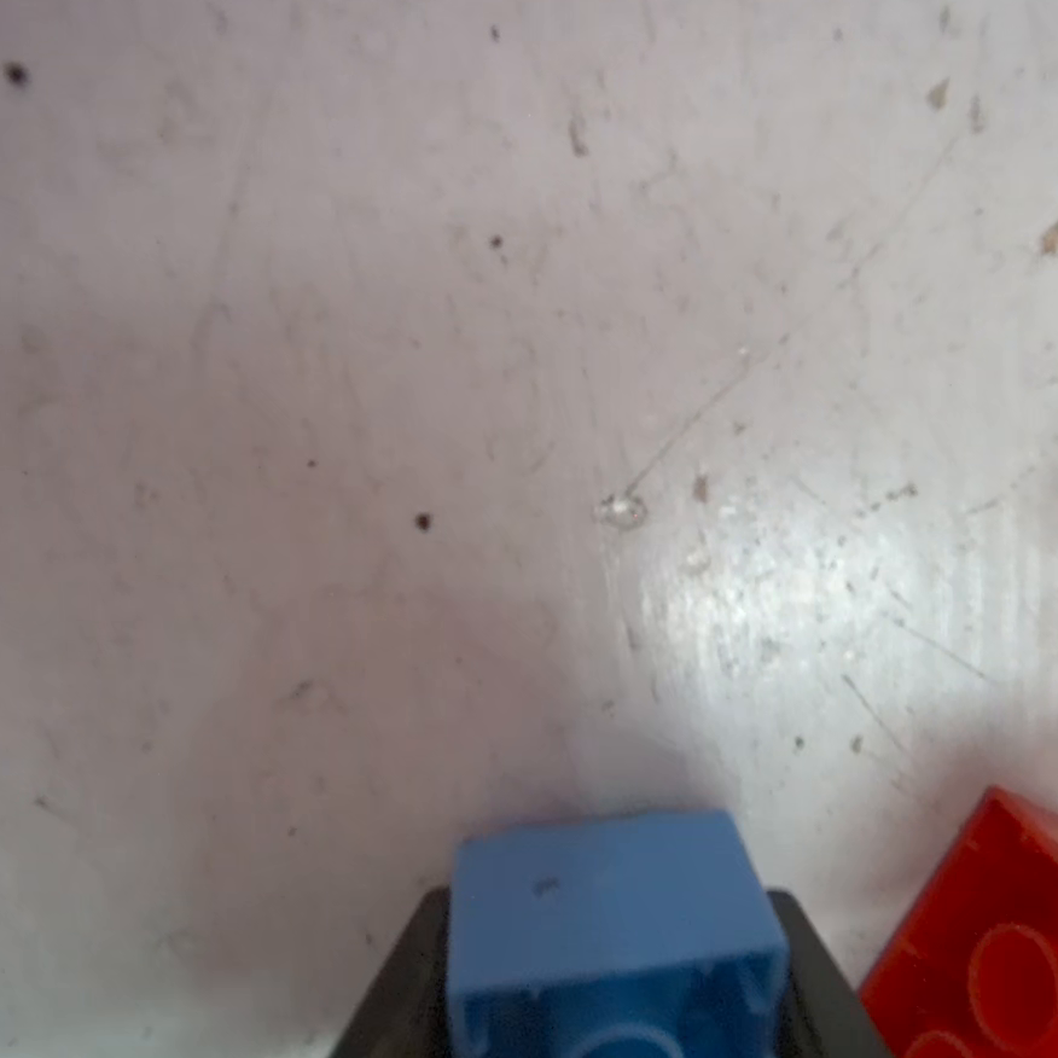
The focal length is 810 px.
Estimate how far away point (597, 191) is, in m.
0.080
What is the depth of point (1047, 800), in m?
0.111
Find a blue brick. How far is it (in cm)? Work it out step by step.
Location: (611, 940)
Opposite edges: (448, 1015), (777, 1015)
Size in pixels = 777 - 448 = 329 px
Physical size ≈ 3.1 cm
Depth = focal length * physical size / size in pixels = 810 * 3.1 / 329 = 7.6 cm
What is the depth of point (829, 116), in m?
0.082
